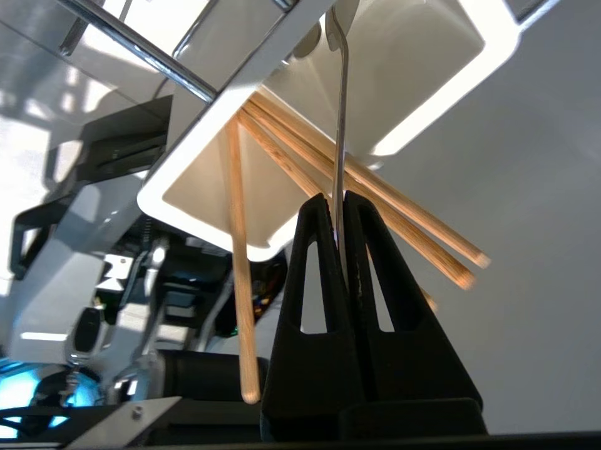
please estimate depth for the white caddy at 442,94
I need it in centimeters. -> Looks like 17.1 centimeters.
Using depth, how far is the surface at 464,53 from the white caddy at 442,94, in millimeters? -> Just about 18 millimeters.
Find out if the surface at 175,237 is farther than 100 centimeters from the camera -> no
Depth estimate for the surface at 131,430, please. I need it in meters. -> Roughly 0.400 meters from the viewpoint.
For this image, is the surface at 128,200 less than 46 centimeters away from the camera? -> no
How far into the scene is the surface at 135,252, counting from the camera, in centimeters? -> The camera is 71.0 centimeters from the surface at 135,252.
